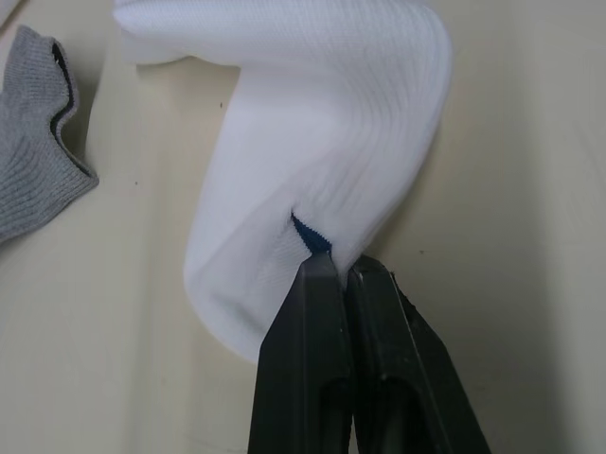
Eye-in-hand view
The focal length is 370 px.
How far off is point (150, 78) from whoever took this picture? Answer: Approx. 0.168 meters
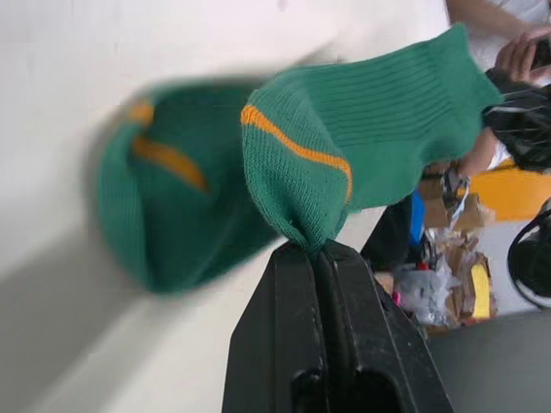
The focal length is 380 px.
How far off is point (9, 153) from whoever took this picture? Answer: Approx. 0.104 meters
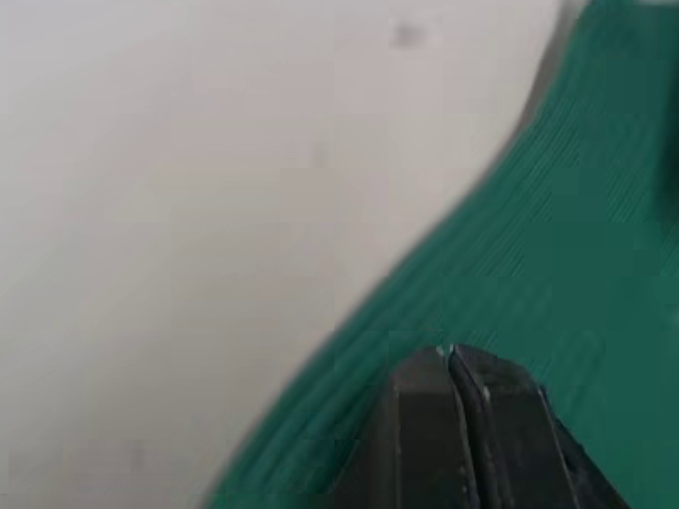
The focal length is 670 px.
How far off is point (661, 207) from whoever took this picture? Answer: Approx. 0.128 meters
